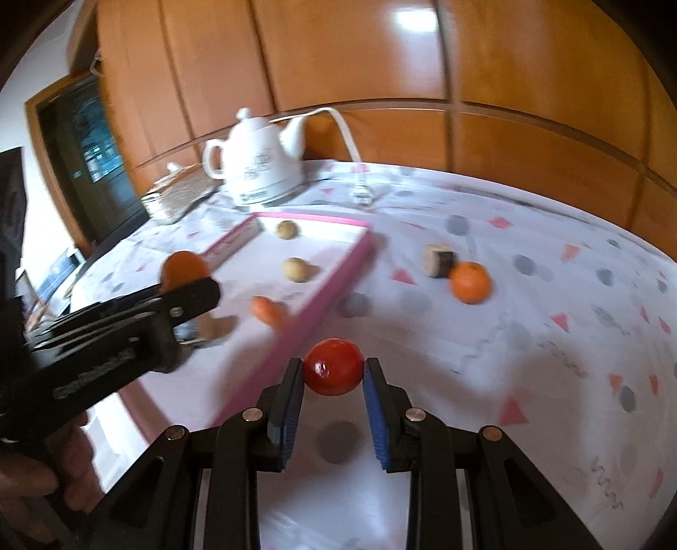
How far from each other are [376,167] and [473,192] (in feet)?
0.584

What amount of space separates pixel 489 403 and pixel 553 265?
0.706ft

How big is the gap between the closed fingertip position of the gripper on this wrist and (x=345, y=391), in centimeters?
1.5

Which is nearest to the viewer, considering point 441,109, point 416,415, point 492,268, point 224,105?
point 416,415

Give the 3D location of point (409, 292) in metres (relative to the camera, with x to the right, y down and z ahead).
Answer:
(0.074, -0.003, 0.242)

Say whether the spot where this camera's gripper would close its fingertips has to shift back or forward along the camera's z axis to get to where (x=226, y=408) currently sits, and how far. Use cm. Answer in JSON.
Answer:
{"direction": "forward", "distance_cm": 2.0}

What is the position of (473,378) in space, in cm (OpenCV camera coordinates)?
(10.7, 6.3, 17.0)

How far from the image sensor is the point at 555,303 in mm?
202

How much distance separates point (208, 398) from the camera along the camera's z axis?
18.5 centimetres

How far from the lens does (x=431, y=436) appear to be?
0.066 m

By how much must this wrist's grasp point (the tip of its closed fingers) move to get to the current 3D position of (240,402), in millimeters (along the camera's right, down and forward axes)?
(-64, 37, 31)

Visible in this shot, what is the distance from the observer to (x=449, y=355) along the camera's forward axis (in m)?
0.188

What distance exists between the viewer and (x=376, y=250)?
0.294 metres

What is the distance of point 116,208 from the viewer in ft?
8.833

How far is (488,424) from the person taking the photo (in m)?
0.142

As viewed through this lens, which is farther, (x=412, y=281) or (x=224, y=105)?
(x=224, y=105)

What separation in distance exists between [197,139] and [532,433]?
3.208 feet

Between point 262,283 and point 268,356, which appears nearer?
point 268,356

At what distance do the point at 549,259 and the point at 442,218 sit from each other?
0.510ft

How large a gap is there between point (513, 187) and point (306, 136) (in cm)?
42.6

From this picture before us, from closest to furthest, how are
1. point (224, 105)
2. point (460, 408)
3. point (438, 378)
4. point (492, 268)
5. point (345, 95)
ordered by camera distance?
point (460, 408) < point (438, 378) < point (492, 268) < point (345, 95) < point (224, 105)

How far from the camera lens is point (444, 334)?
0.666 feet

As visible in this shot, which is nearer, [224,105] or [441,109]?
[441,109]

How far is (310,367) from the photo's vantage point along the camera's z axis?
0.119 metres

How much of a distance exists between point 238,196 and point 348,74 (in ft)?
1.032

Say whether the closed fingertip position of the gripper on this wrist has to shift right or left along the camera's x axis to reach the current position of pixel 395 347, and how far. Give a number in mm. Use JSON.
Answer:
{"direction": "right", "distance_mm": 49}

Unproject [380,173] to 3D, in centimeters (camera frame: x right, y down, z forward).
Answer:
(8.6, -21.9, 42.8)
